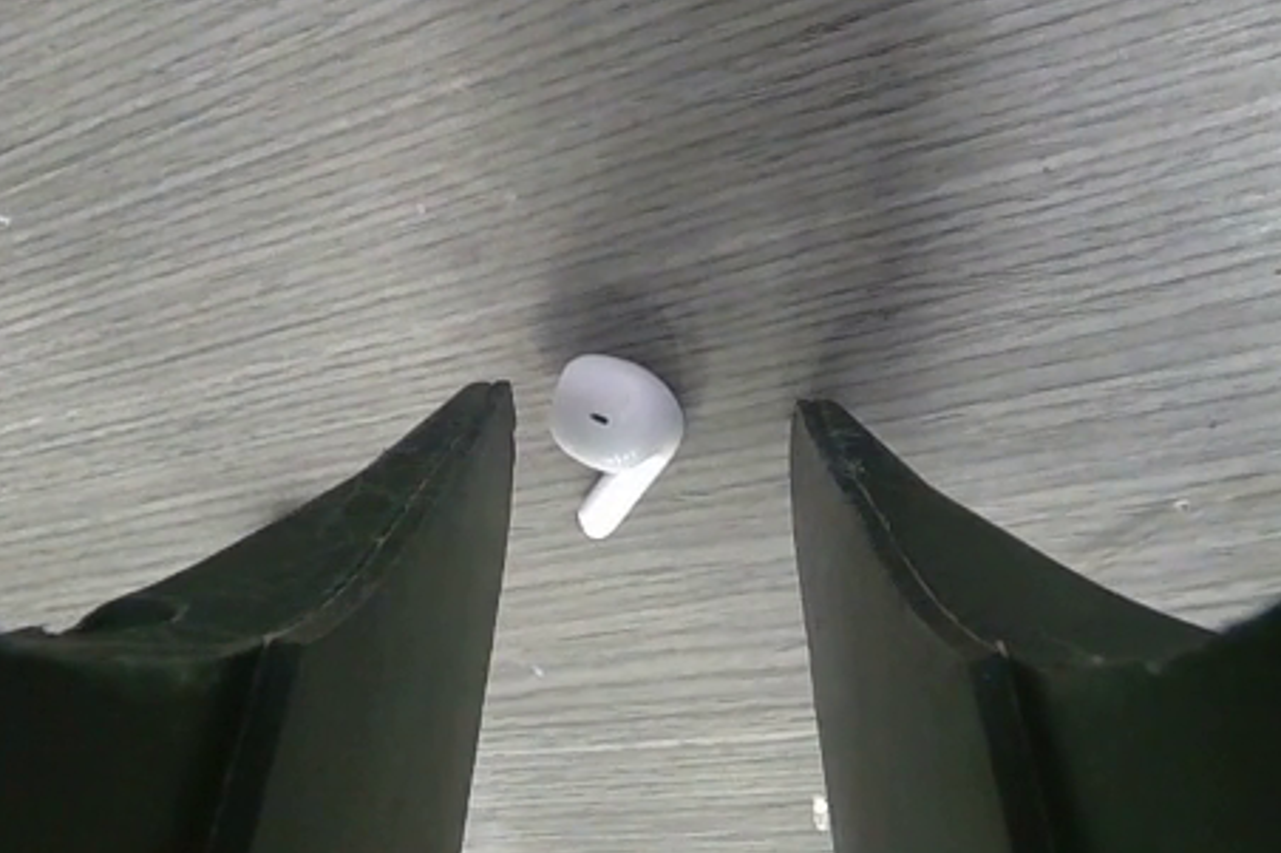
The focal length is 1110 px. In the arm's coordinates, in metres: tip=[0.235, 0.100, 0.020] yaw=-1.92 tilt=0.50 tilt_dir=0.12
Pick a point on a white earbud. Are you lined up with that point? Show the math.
White earbud: pixel (616, 417)
Spot straight below the gripper: (650, 422)
Offset right in the image ≈ -0.005 m
Offset up in the image ≈ 0.000 m
Image right, in the arm's axes = (cos(yaw), sin(yaw)) = (cos(-1.92), sin(-1.92)) = (-0.342, -0.940)
Image up, in the arm's axes = (-sin(yaw), cos(yaw)) = (0.940, -0.342)
Move = offset right × image right + offset up × image up = -0.005 × (-0.342, -0.940) + 0.000 × (0.940, -0.342) = (0.002, 0.005) m
New position = tip + move = (0.235, 0.100) + (0.002, 0.005) = (0.237, 0.105) m
Length of the move = √(0.002² + 0.005²) = 0.005 m
Lined up (within 0.02 m)? 0.005 < 0.02, so yes
